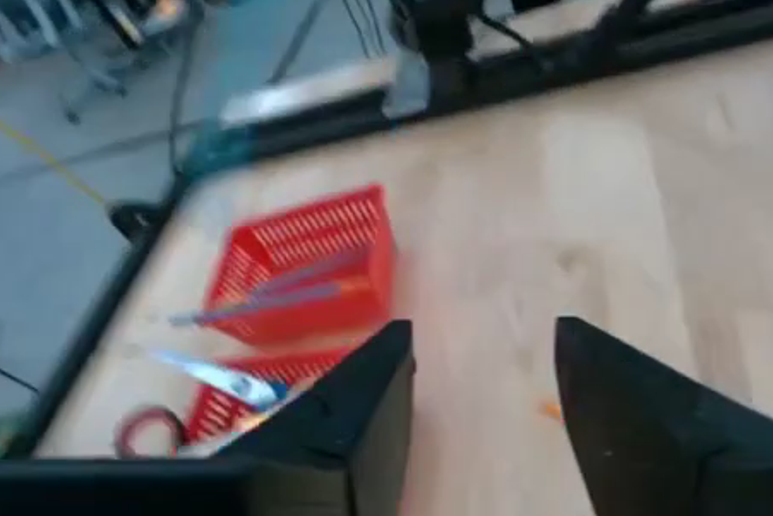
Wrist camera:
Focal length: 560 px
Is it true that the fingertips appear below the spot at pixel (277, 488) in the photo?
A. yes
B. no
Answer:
B
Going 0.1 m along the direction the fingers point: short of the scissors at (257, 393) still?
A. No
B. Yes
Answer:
B
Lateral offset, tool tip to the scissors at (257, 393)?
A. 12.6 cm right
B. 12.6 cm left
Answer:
B
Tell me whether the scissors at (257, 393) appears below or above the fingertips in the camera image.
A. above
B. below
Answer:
B
